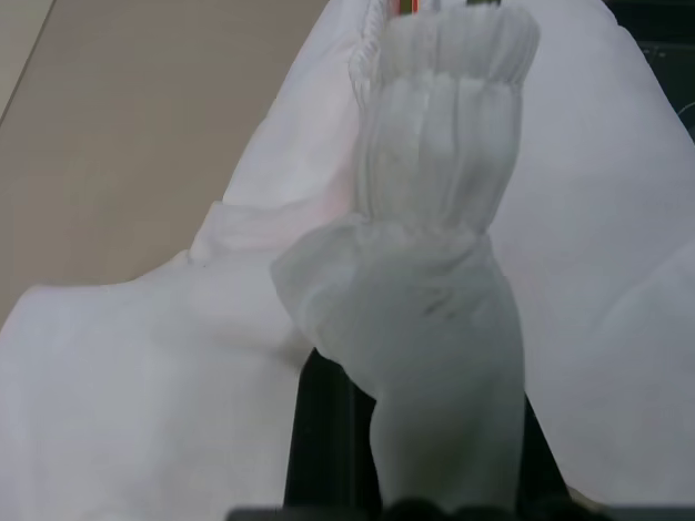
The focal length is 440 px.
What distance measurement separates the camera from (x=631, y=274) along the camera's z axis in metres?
0.183

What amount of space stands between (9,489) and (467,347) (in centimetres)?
16.9

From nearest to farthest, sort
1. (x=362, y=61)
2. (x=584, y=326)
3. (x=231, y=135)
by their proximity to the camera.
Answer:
1. (x=362, y=61)
2. (x=584, y=326)
3. (x=231, y=135)

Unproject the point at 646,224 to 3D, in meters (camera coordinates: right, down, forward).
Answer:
(0.133, -0.016, 0.192)

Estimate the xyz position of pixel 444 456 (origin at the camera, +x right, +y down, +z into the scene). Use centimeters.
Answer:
(1.7, 3.3, 7.4)

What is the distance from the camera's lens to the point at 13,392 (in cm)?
15.7

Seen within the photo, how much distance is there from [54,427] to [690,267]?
0.844 feet

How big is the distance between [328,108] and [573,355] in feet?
0.485

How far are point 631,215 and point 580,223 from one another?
0.078 feet

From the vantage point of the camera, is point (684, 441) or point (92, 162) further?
point (92, 162)

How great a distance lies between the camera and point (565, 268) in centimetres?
18.6

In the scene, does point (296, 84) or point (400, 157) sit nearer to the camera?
point (400, 157)

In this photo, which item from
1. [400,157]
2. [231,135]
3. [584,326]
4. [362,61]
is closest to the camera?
[400,157]

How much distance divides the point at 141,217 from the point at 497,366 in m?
0.196

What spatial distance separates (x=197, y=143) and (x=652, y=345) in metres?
0.232

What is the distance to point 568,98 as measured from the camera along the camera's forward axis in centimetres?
21.7

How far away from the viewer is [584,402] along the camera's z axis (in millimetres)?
162

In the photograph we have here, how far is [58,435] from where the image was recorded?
0.150 meters

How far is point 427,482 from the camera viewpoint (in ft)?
0.242

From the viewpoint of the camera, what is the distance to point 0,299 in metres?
0.203

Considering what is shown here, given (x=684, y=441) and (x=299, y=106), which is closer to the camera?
(x=684, y=441)

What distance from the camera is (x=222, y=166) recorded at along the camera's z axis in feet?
0.737

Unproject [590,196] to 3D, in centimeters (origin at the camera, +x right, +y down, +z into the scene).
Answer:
(11.2, -3.0, 19.9)
